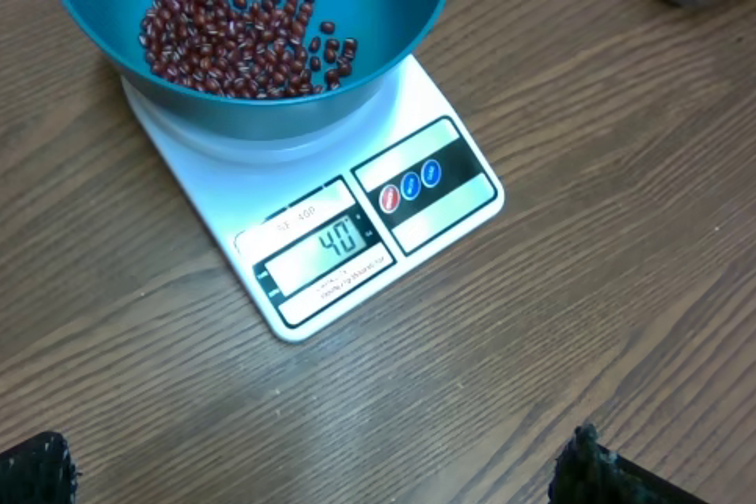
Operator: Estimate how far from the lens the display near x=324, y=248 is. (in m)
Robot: Along the camera's viewing axis, the display near x=324, y=248 is 0.264m out.
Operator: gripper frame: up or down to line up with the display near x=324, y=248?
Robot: In the gripper frame, pointing straight at the display near x=324, y=248 requires the gripper to move down.
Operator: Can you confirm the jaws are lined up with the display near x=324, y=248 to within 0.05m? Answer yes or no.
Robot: Yes.
